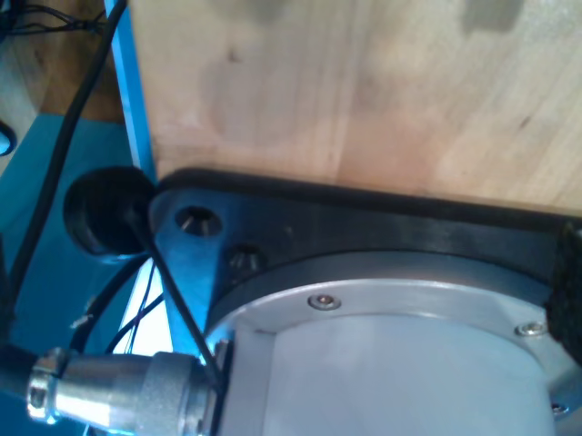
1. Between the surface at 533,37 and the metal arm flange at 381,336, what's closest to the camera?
The surface at 533,37.
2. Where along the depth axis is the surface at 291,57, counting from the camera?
10.3 centimeters.
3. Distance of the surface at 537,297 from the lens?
13.5 centimeters.
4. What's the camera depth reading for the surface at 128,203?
13.7 centimeters.
